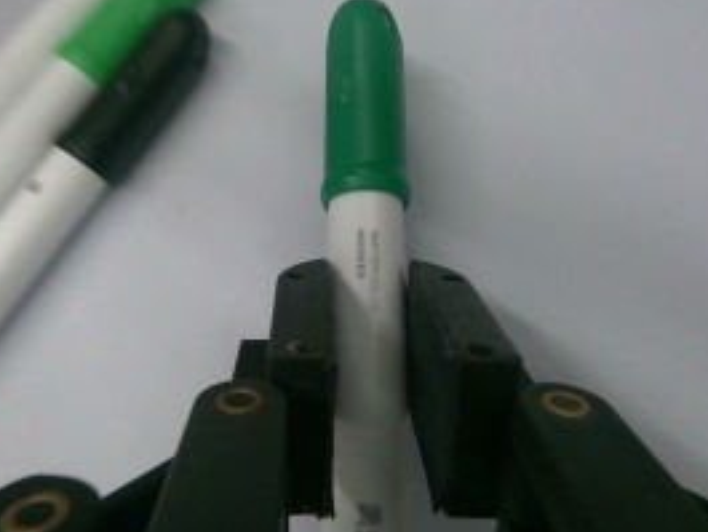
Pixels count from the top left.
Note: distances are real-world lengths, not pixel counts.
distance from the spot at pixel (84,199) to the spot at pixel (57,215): 0.7 centimeters
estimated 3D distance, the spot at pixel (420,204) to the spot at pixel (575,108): 4.2 centimeters
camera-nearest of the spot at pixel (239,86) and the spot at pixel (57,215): The spot at pixel (57,215)
